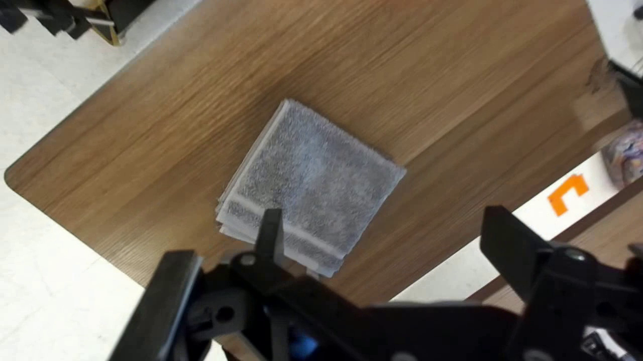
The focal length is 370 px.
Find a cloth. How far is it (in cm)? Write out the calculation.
Pixel: (319, 182)
Endpoints: (245, 157), (363, 232)
Apparent span = √((363 - 245)² + (232 - 157)²) = 140 px
True span ≈ 16.7 cm
Distance = focal length · true span / apparent span = 370 · 16.7 / 140 = 44.1 cm
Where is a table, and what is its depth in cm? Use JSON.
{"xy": [467, 95], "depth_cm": 43.5}
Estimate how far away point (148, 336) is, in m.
0.083
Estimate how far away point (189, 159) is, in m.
0.416
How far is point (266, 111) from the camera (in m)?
0.409
